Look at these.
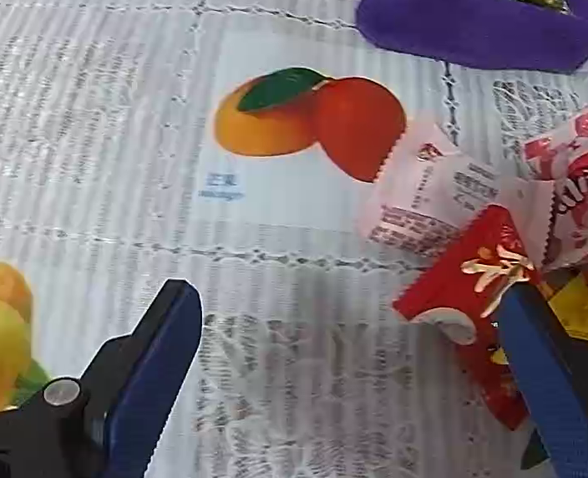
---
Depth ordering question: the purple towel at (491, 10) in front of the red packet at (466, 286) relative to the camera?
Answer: no
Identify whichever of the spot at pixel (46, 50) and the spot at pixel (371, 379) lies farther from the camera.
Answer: the spot at pixel (46, 50)
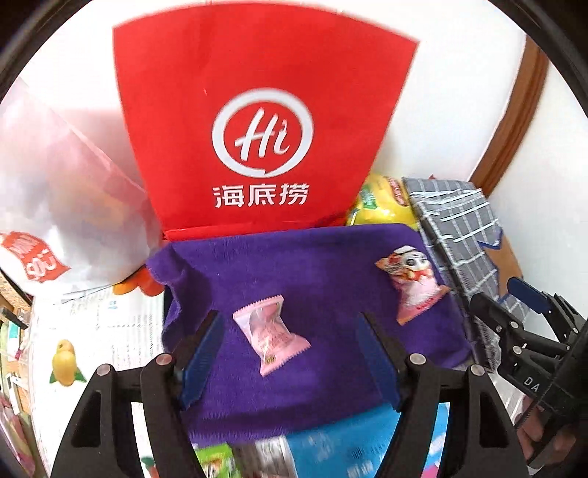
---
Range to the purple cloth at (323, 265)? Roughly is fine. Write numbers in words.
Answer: twenty-eight centimetres
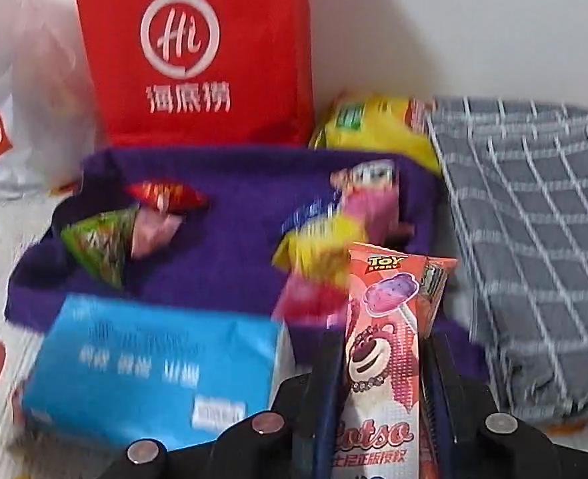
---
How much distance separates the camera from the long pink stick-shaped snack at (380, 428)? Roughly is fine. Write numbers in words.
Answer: nine centimetres
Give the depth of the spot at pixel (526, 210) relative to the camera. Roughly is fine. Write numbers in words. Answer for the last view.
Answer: thirty-one centimetres
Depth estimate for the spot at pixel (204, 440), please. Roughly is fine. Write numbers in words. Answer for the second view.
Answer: thirteen centimetres
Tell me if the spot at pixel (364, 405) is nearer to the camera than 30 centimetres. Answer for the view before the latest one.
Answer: yes
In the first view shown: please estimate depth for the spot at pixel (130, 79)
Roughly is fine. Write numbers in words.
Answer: twenty-one centimetres
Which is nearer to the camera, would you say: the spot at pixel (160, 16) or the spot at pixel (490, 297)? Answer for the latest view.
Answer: the spot at pixel (490, 297)
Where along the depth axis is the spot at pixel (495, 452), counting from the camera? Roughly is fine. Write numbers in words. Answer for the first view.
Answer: seventeen centimetres
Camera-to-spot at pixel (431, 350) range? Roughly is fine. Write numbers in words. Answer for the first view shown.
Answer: eighteen centimetres
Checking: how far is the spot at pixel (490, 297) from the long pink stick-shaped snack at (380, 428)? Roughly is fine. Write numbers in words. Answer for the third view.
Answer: eighteen centimetres
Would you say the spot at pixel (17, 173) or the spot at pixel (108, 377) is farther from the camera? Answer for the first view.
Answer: the spot at pixel (17, 173)
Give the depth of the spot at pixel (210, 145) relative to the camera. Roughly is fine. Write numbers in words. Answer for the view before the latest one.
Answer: sixteen centimetres
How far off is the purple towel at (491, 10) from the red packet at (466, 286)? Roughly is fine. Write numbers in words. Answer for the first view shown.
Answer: thirteen centimetres
